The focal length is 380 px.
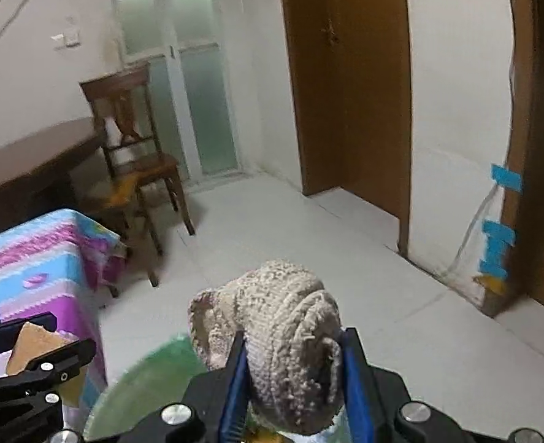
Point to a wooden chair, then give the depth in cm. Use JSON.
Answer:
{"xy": [130, 153], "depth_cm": 214.4}

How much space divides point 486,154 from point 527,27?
40.9 cm

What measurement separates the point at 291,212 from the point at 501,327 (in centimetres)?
122.3

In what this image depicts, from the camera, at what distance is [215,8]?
2.076 metres

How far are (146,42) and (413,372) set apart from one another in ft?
7.269

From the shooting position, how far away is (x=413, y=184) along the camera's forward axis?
4.331ft

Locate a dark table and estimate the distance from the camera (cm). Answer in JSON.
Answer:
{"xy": [13, 178], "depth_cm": 100.4}

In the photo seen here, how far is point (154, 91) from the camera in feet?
7.183

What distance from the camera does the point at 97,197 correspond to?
161.7 centimetres

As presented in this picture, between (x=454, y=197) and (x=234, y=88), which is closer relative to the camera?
(x=454, y=197)

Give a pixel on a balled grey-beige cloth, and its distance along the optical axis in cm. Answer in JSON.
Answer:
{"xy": [283, 325], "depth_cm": 10.9}

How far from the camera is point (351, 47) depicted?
5.467 ft

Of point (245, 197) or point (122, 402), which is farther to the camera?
point (245, 197)

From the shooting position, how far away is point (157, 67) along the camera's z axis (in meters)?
2.141

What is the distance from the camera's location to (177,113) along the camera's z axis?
7.574 ft

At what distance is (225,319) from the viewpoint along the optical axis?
5.05 inches

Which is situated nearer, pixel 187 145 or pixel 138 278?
pixel 138 278

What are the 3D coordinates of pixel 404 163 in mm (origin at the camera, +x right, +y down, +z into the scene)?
(488, -223, 1333)

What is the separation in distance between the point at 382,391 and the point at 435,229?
1.326 metres

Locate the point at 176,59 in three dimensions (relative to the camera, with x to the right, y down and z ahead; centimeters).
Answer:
(-60.6, -101.3, 216.2)
